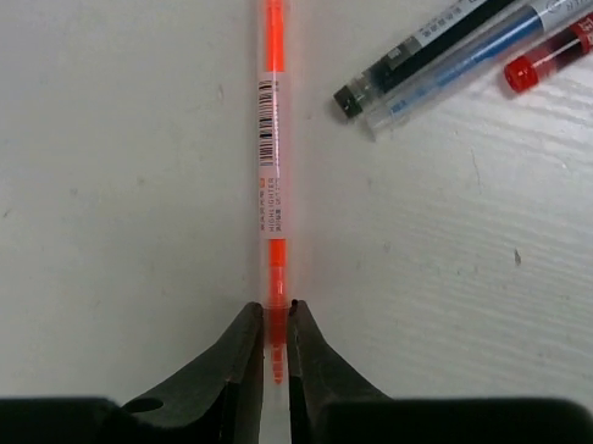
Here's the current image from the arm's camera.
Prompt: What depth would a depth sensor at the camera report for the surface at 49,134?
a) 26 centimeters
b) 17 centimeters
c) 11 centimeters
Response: b

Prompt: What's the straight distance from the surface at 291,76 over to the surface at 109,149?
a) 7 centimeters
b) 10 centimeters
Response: a

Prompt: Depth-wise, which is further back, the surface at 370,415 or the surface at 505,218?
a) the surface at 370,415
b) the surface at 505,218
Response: b

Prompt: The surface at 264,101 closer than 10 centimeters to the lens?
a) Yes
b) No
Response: b

